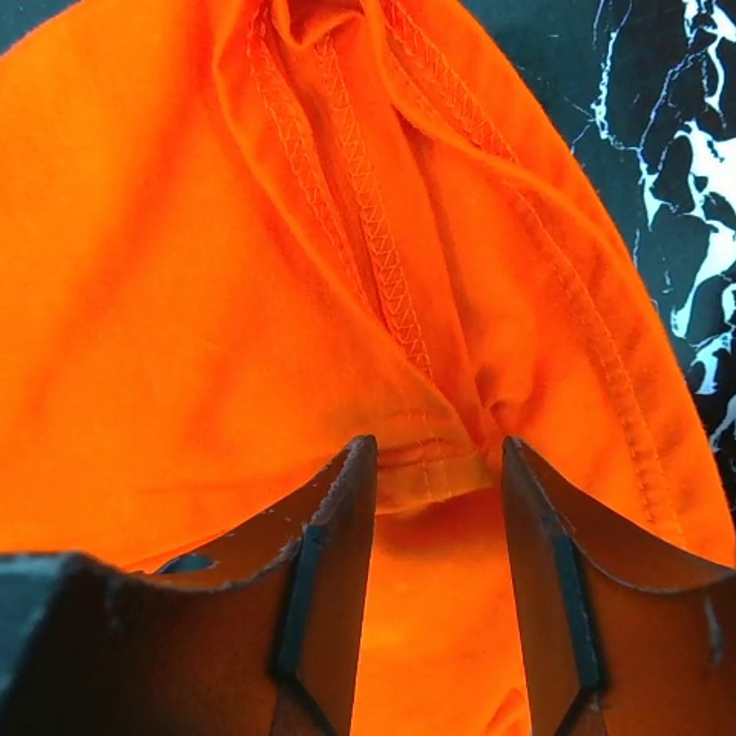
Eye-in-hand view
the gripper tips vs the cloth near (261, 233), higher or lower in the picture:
lower
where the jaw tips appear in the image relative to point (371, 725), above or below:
above
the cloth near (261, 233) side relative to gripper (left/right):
left
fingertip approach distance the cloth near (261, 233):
3.5 cm
